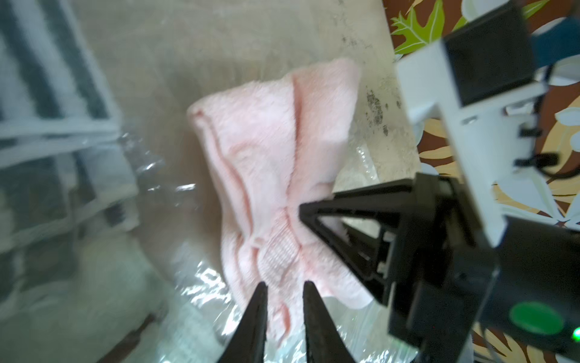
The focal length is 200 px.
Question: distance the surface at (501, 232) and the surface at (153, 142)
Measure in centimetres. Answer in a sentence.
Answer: As the crow flies, the surface at (501, 232) to the surface at (153, 142) is 20.2 cm.

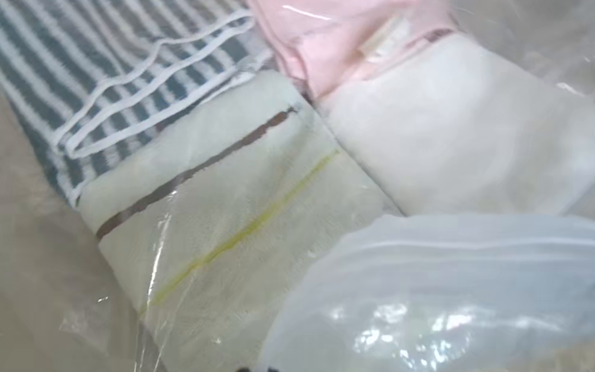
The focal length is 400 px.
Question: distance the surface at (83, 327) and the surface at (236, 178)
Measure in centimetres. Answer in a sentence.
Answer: As the crow flies, the surface at (83, 327) to the surface at (236, 178) is 12.7 cm.

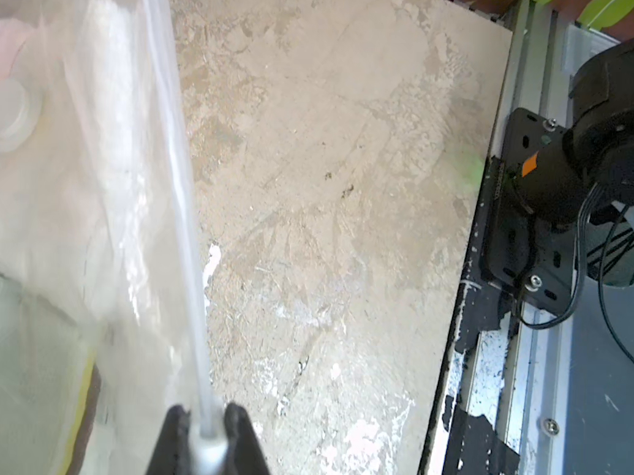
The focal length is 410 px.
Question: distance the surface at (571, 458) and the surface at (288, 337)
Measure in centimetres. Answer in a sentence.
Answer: As the crow flies, the surface at (571, 458) to the surface at (288, 337) is 21.4 cm.

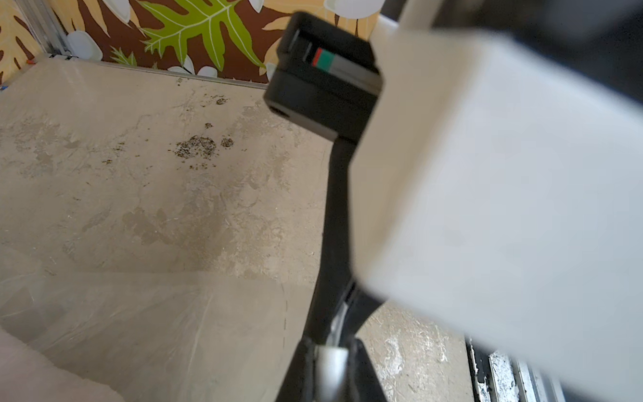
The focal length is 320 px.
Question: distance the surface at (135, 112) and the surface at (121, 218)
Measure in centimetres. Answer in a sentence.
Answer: As the crow flies, the surface at (135, 112) to the surface at (121, 218) is 19.5 cm.

